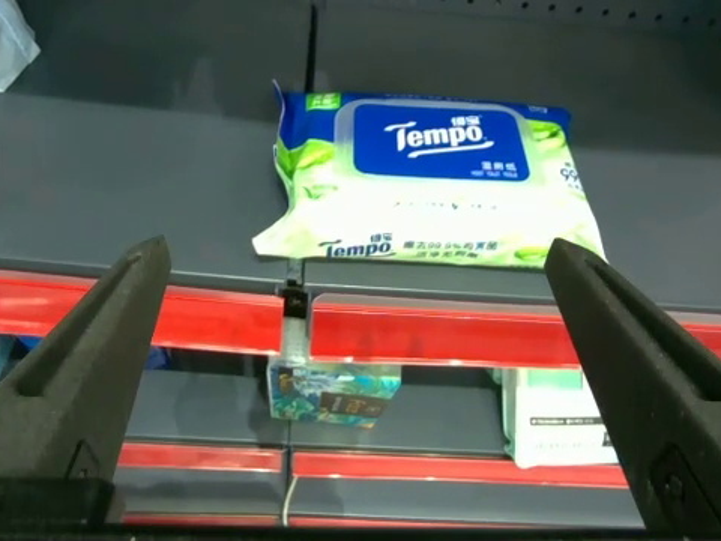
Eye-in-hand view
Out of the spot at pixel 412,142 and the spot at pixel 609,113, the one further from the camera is the spot at pixel 609,113.
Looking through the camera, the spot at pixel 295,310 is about 29.0 centimetres away.
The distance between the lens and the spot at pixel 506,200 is 28.1 centimetres.
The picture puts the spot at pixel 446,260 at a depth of 30.2 centimetres.
